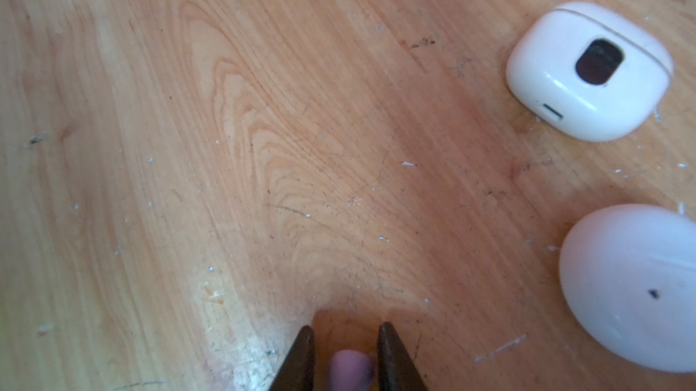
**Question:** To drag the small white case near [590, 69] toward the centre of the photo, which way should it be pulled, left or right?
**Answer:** Left

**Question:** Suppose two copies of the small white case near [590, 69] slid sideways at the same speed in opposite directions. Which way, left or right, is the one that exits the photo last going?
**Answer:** Left

